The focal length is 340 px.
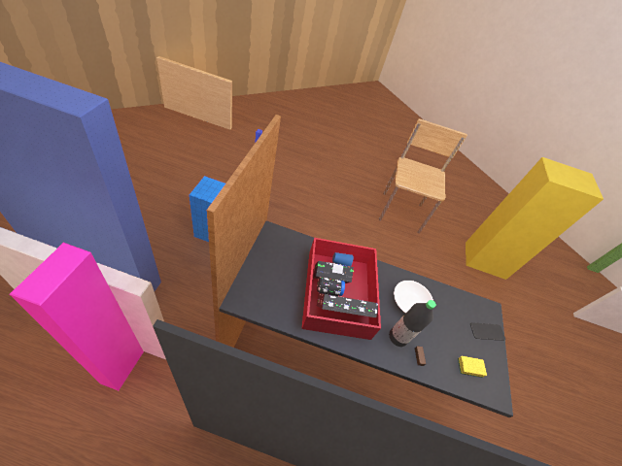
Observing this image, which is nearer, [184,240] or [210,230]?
[210,230]

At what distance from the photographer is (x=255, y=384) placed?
951 millimetres

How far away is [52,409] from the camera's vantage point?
70.08 inches

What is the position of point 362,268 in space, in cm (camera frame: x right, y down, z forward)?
(25.5, 17.4, 164.7)

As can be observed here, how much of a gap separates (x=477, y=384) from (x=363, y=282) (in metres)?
0.625

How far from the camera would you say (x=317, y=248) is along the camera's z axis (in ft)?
5.269

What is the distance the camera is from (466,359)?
1.412 meters

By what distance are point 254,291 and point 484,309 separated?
1113mm

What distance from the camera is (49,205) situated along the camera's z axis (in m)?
1.714

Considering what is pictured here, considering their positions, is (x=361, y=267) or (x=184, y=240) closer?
(x=361, y=267)

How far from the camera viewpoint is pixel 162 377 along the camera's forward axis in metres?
1.975

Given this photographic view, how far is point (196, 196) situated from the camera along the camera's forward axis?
2282 millimetres

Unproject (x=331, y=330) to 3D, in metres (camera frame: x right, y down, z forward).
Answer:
(0.086, 0.402, 1.380)

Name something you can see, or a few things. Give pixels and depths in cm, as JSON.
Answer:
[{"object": "box", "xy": [333, 271], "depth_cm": 147.6}, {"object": "bottle", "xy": [412, 323], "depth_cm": 127.9}, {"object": "bowl", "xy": [410, 294], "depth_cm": 160.1}]

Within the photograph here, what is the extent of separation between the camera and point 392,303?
5.104 ft

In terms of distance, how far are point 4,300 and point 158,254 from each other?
90.9 cm

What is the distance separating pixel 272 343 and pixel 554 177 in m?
2.192

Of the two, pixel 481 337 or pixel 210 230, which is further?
pixel 481 337
